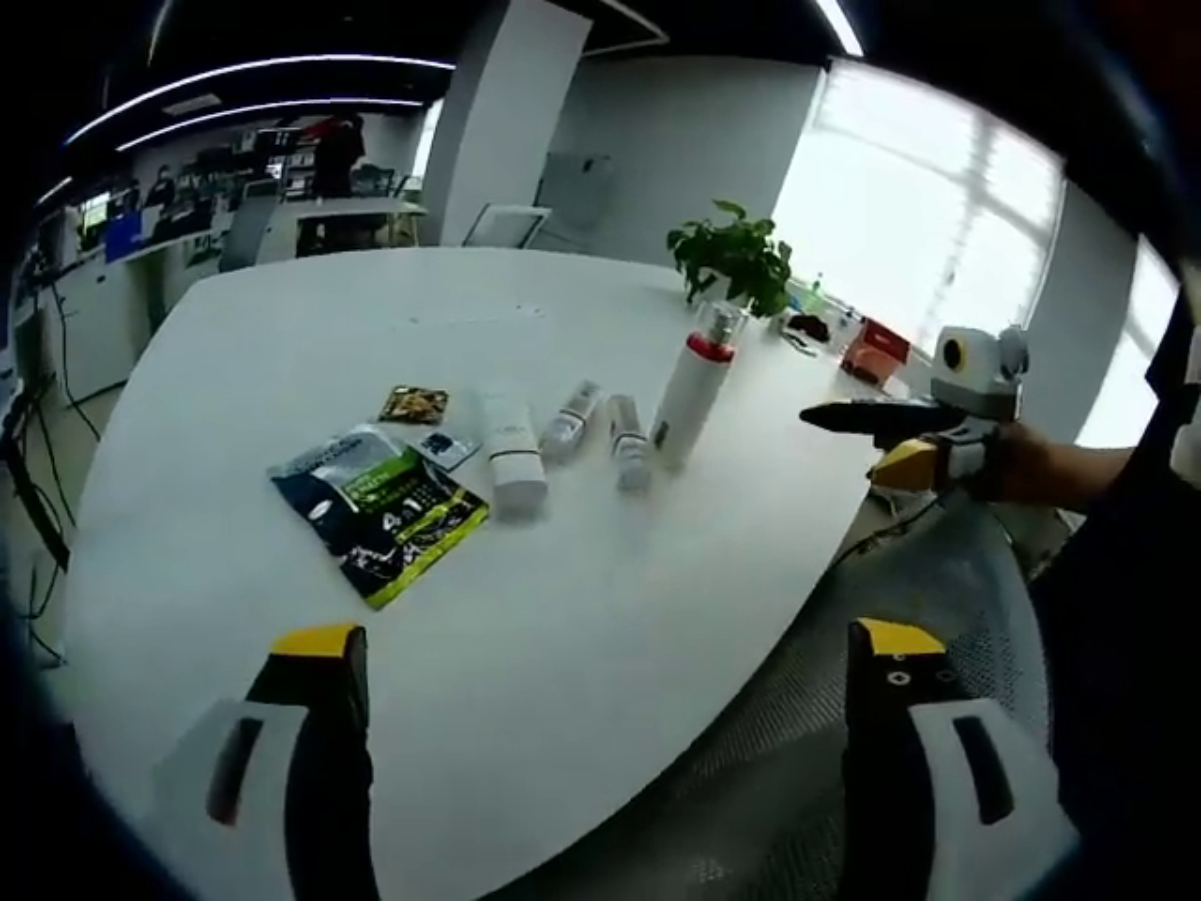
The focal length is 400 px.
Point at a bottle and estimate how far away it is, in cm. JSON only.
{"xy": [706, 355], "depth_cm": 33.2}
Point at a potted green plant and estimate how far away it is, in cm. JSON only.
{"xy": [740, 252], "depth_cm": 90.6}
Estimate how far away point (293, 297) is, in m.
0.508
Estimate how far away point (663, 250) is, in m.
2.718
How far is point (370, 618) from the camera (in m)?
0.190
